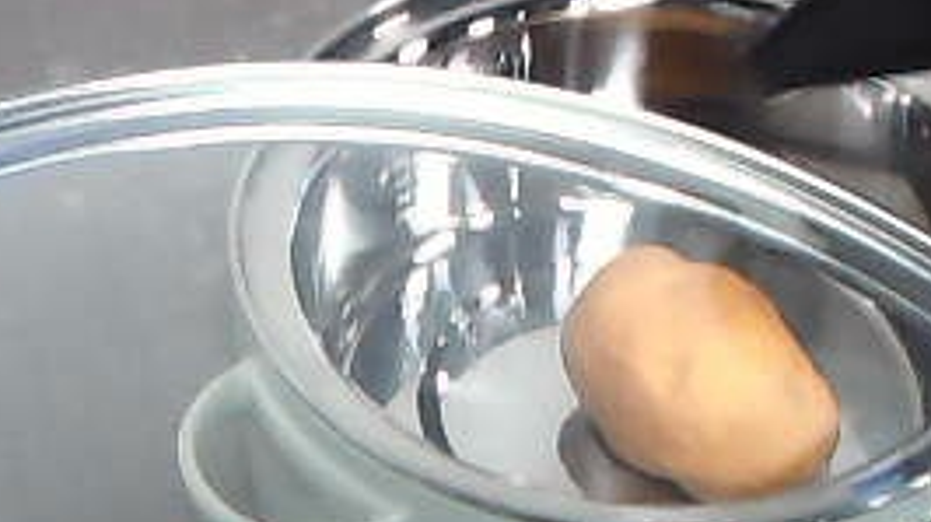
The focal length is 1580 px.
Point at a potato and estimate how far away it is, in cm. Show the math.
Location: (698, 383)
Edge pixels: (608, 442), (783, 320)
Apparent span = √((783 − 608)² + (442 − 320)²) = 213 px
Actual span ≈ 5.9 cm
Depth = focal length × actual span ÷ apparent span = 1580 × 5.9 ÷ 213 = 43.8 cm
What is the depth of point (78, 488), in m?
0.484
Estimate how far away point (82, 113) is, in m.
0.187
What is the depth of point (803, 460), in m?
0.416
